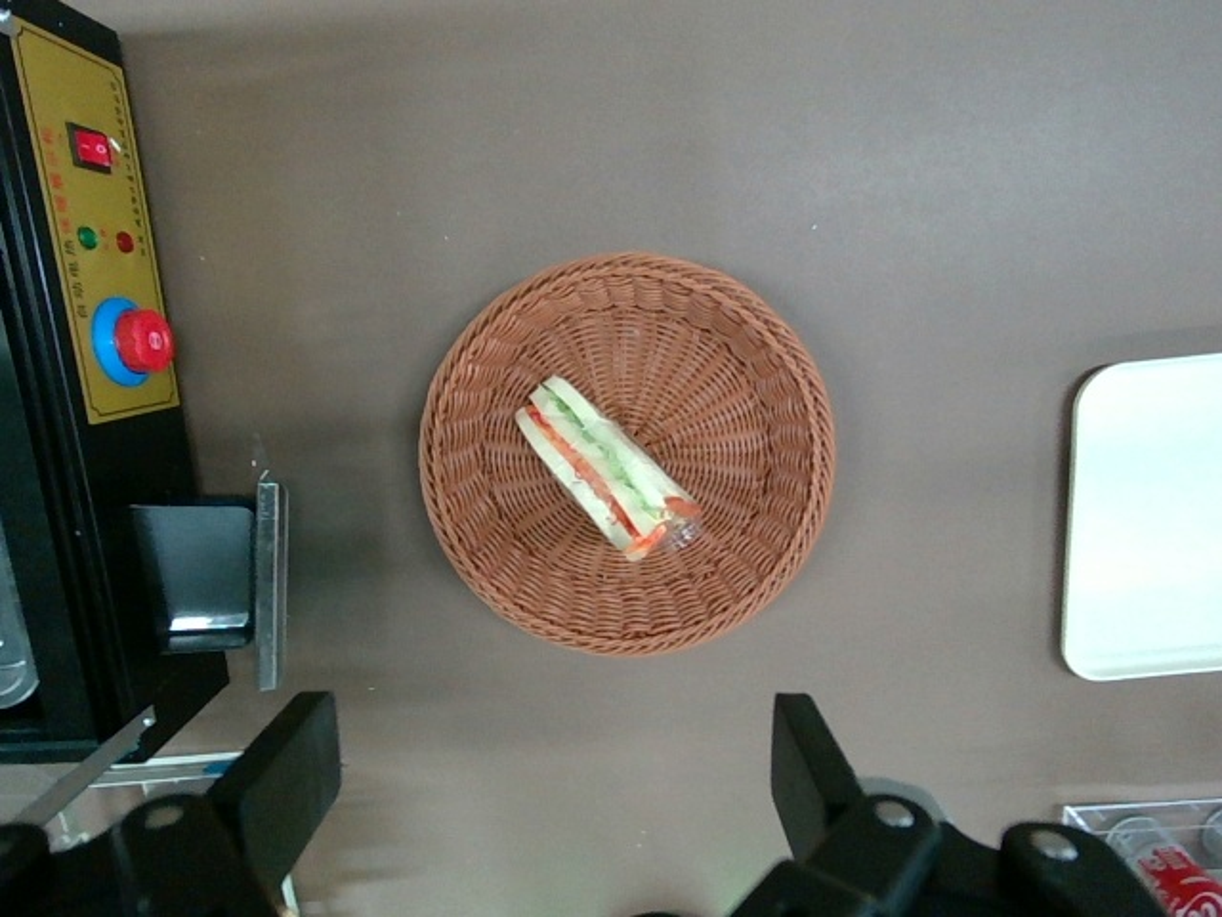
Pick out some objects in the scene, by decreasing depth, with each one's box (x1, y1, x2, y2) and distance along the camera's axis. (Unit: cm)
1. red soda can: [1107, 816, 1222, 917], 62.1 cm
2. white plastic tray: [1062, 353, 1222, 680], 59.8 cm
3. brown wicker basket: [420, 254, 834, 655], 54.2 cm
4. black machine: [0, 0, 284, 762], 48.4 cm
5. wrapped sandwich: [516, 376, 701, 562], 46.8 cm

